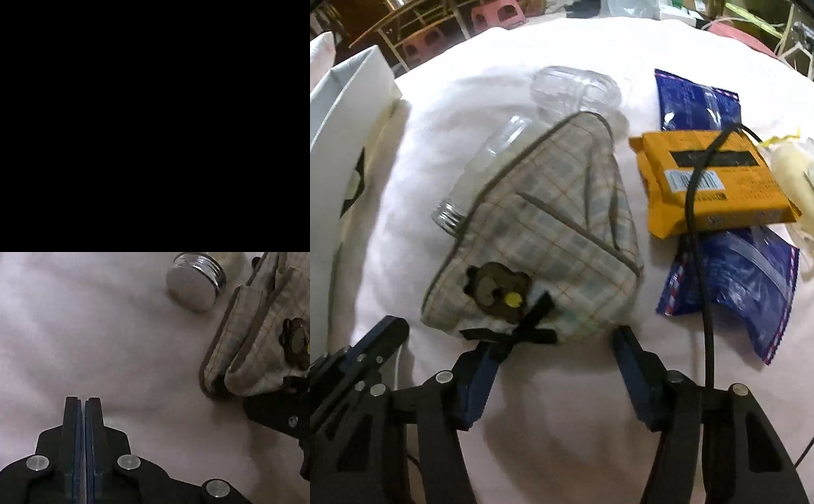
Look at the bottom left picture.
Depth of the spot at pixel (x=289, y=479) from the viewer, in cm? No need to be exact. 14 cm.
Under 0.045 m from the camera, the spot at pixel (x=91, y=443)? Nope.
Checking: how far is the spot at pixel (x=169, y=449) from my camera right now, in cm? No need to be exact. 12 cm.
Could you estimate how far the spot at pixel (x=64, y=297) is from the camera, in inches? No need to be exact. 5 in.
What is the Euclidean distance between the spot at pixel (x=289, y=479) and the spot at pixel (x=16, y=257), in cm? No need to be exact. 19 cm.
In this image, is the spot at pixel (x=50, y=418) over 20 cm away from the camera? Nope.
